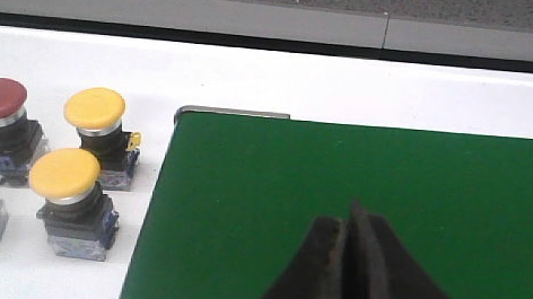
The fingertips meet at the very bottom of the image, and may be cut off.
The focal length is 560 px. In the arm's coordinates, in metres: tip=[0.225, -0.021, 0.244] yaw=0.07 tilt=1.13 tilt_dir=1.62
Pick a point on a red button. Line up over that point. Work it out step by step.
Red button: pixel (5, 96)
Spot straight below the gripper: below the picture
Error right in the picture ~ -0.212 m
Error up in the picture ~ 0.214 m
Picture right, in the arm's axes = (cos(yaw), sin(yaw)) = (cos(0.07), sin(0.07)) = (0.998, 0.070)
Picture up, in the arm's axes = (-sin(yaw), cos(yaw)) = (-0.070, 0.998)
Move = error right * picture right + error up * picture up = -0.212 * (0.998, 0.070) + 0.214 * (-0.070, 0.998) = (-0.227, 0.199) m
Target = tip + move = (0.225, -0.021) + (-0.227, 0.199) = (-0.002, 0.178) m
Length of the move = sqrt((-0.227)**2 + 0.199**2) = 0.302 m
Lined up before the move (within 0.02 m)? 0.302 >= 0.02, so no
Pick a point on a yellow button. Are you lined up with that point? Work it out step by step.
Yellow button: pixel (63, 173)
Spot straight below the gripper: below the picture
Error right in the picture ~ -0.154 m
Error up in the picture ~ 0.154 m
Picture right, in the arm's axes = (cos(yaw), sin(yaw)) = (cos(0.07), sin(0.07)) = (0.998, 0.070)
Picture up, in the arm's axes = (-sin(yaw), cos(yaw)) = (-0.070, 0.998)
Move = error right * picture right + error up * picture up = -0.154 * (0.998, 0.070) + 0.154 * (-0.070, 0.998) = (-0.164, 0.143) m
Target = tip + move = (0.225, -0.021) + (-0.164, 0.143) = (0.061, 0.122) m
Length of the move = sqrt((-0.164)**2 + 0.143**2) = 0.218 m
Lined up (within 0.02 m)? 0.218 >= 0.02, so no
